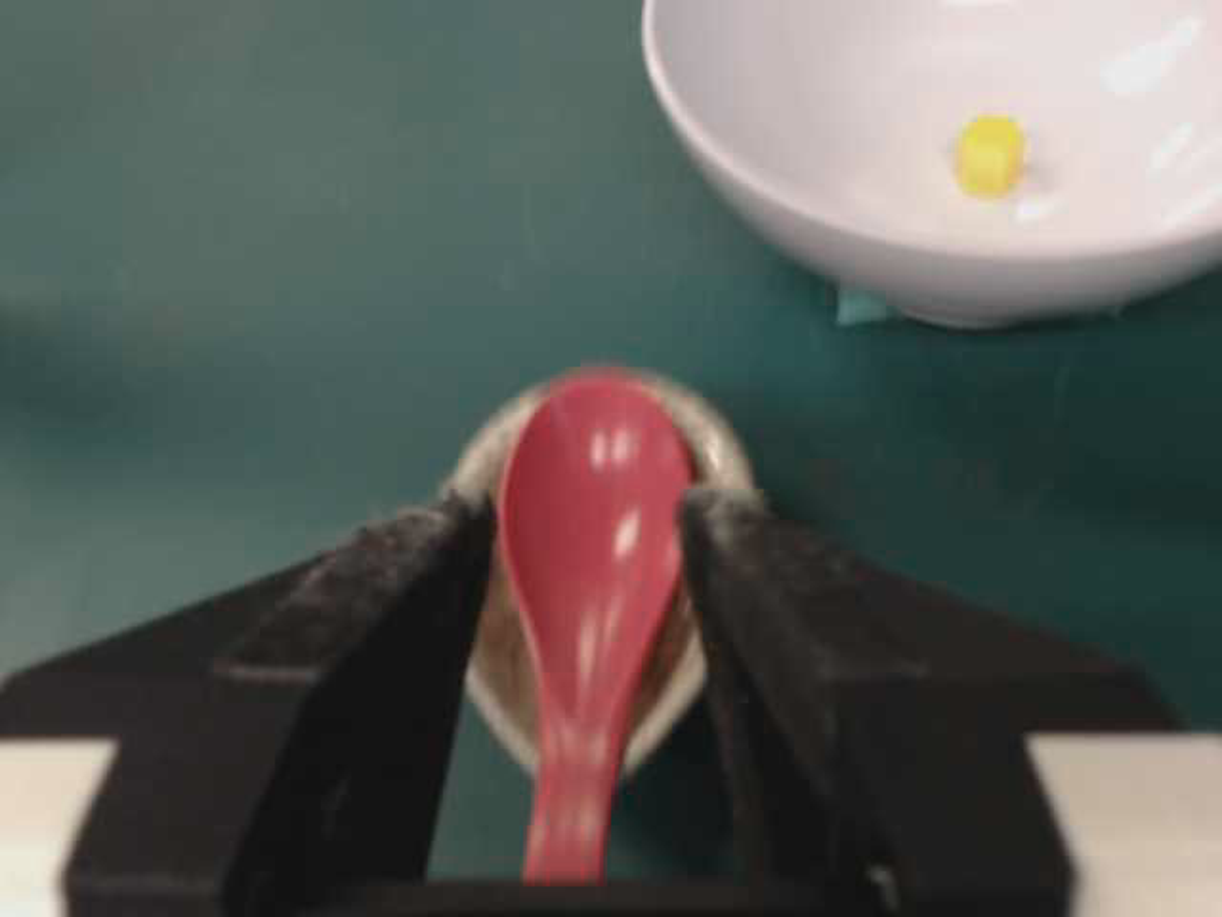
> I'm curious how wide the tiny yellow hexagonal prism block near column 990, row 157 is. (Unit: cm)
About 1.5 cm.
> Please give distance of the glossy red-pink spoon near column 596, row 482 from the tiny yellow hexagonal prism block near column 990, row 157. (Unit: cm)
About 12.7 cm.
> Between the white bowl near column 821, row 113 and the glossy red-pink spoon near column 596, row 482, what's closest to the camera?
The glossy red-pink spoon.
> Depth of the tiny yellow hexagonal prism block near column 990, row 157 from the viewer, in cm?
About 29.5 cm.
